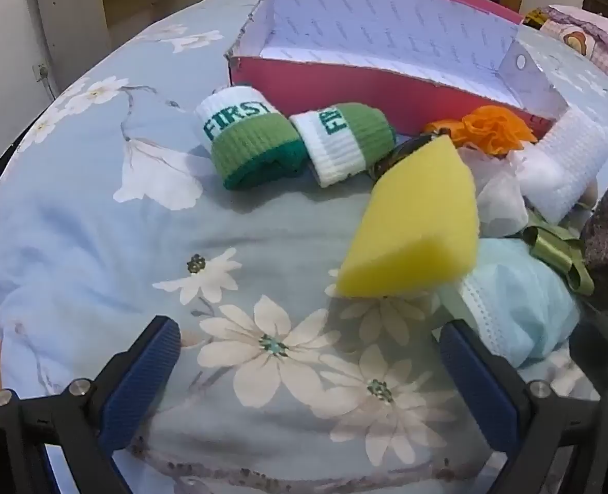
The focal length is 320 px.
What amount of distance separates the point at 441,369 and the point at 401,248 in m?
0.063

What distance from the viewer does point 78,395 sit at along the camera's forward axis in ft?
0.201

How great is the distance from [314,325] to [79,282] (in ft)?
0.382

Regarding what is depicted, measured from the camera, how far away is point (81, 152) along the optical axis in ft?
0.572

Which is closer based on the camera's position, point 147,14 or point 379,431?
point 379,431

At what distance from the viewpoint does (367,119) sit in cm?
15.9

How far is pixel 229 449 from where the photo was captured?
0.089 metres

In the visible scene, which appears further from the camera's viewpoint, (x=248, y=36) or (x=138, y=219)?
(x=248, y=36)

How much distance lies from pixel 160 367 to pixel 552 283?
164 mm

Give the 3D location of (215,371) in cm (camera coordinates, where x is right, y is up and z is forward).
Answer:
(-3.1, -4.4, 10.3)

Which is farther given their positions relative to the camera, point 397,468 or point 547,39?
point 547,39

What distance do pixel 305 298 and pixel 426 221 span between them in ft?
0.216

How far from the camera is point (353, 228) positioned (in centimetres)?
15.9

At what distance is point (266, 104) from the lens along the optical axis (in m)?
0.167

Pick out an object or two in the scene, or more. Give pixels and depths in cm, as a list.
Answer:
- yellow sponge (411, 222): 9.9 cm
- bed (88, 249): 13.7 cm

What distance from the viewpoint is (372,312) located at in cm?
13.9

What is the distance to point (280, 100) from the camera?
0.630ft

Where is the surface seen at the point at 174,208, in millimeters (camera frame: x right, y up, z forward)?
(-69, 20, 158)
